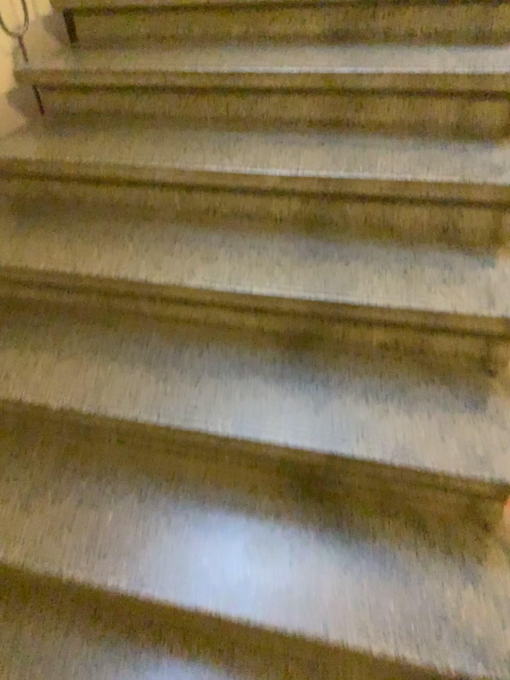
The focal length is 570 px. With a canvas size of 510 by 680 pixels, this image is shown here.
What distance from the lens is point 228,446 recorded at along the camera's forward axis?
1.24 metres

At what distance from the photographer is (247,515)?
1.25 metres

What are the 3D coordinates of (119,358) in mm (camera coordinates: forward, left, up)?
(1442, 340, -66)

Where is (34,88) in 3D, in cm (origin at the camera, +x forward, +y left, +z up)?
(191, 74, 82)

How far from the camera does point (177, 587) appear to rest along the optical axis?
3.74 feet

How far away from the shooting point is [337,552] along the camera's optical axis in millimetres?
1163

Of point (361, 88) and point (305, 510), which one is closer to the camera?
point (305, 510)

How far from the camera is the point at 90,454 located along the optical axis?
4.67 feet

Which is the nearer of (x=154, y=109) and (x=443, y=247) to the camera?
(x=443, y=247)

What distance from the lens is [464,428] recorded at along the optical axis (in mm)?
1176

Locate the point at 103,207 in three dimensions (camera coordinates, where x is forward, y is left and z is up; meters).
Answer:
(1.72, 0.45, 0.38)

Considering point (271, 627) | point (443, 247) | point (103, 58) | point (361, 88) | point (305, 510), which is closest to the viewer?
point (271, 627)

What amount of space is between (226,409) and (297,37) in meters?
1.29

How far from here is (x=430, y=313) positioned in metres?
1.26

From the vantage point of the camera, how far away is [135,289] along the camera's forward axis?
4.92 ft

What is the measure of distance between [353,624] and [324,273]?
0.76 metres

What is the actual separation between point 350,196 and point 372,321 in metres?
0.35

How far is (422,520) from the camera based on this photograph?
122 cm

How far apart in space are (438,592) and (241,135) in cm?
130

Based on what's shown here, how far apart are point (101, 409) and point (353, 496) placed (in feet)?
2.00

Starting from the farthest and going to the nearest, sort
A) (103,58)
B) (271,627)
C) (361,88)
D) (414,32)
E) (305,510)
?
(103,58) → (414,32) → (361,88) → (305,510) → (271,627)

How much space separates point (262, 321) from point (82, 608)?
0.77 meters

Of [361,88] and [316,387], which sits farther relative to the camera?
[361,88]
